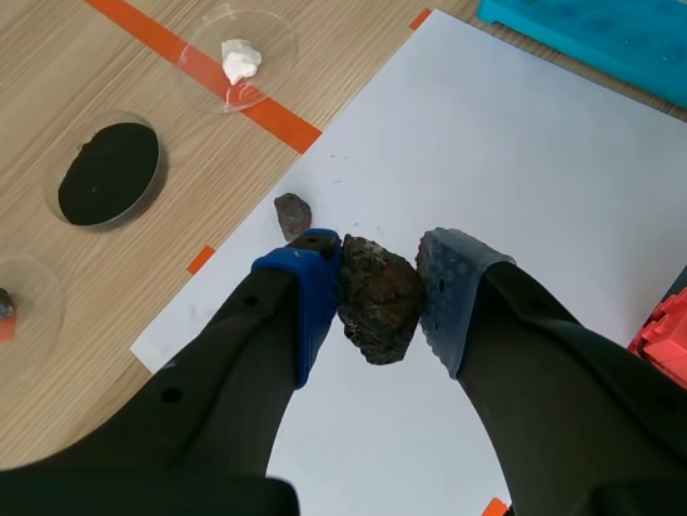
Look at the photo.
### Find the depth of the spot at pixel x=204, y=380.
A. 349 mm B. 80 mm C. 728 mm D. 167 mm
B

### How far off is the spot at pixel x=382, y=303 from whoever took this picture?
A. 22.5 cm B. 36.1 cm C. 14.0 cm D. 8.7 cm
C

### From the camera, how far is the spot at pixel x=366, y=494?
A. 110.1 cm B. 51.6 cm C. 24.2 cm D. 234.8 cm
C

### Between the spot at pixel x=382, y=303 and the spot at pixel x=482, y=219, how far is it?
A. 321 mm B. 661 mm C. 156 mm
C

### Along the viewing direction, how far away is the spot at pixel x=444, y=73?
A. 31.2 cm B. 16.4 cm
A

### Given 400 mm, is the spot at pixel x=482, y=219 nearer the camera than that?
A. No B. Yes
B

